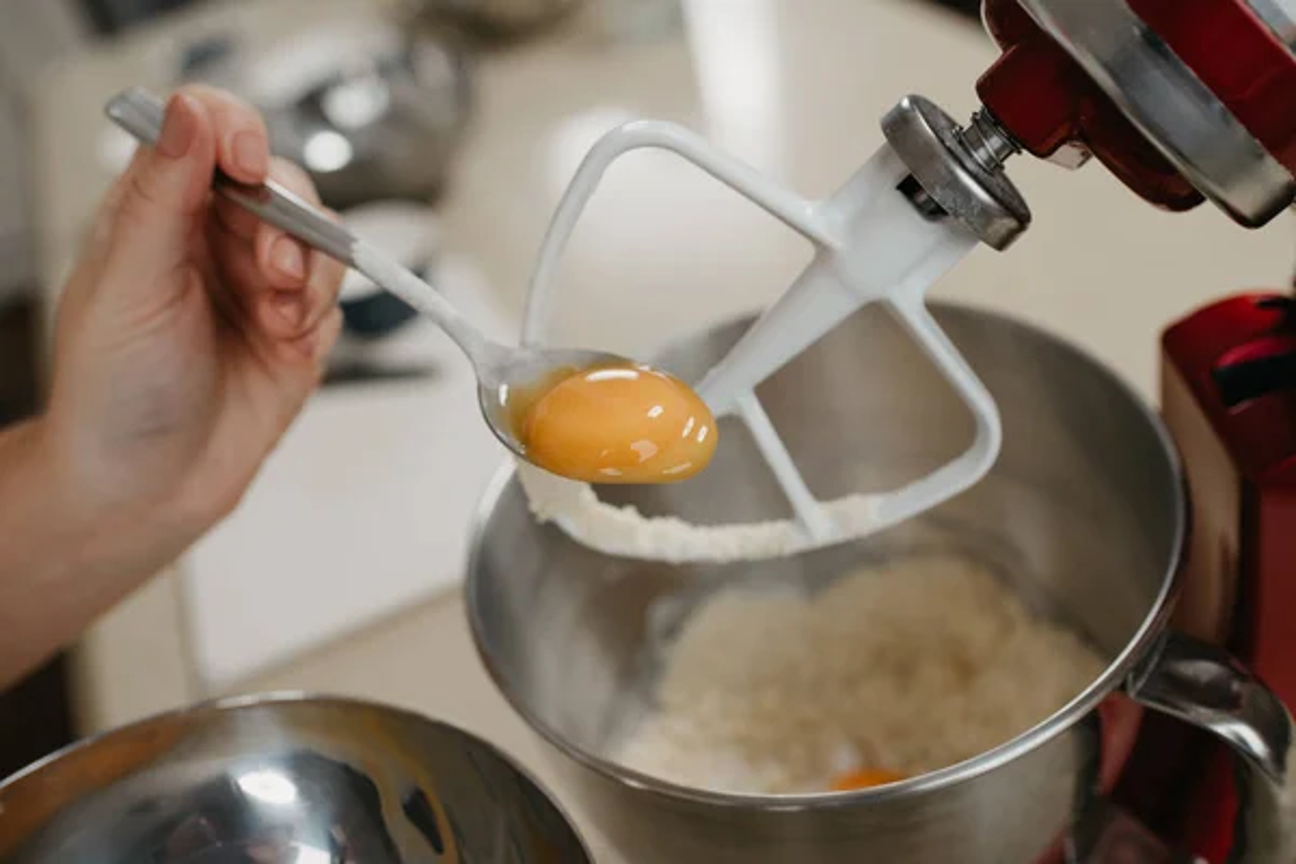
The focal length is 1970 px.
Weighing the bowl rim @ (899, 787) against the spoon @ (392, 277) for camera distance, the nearer is the bowl rim.
Of the two, the metal pot @ (361, 106) and the mixer beater attachment @ (839, 279), the farther is the metal pot.
In this image, the depth of point (1221, 83) is roughly 499 mm.
Judging by eye, point (1262, 577) is 607 mm from the camera.
Looking at point (1277, 169) and point (143, 446), what sits nearer the lens is point (1277, 169).
The direct distance between the metal pot @ (361, 106) and the spoon @ (392, 277) works out to 533 mm.
Measured point to point, the bowl rim @ (899, 787) and the mixer beater attachment @ (839, 279) are 148 mm apart.
